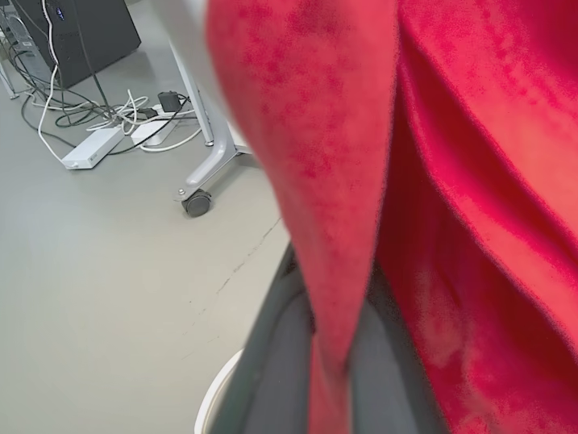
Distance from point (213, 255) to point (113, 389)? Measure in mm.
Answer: Close to 280 millimeters.
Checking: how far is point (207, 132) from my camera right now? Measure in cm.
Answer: Point (207, 132) sits about 114.0 centimeters away.
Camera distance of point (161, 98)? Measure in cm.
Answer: Somewhere near 130.2 centimeters.
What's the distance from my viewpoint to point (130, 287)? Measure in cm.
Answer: Its depth is about 80.0 centimeters.
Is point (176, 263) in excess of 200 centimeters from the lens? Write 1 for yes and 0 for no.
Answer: 0
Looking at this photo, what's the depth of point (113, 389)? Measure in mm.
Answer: About 645 millimeters from the camera.
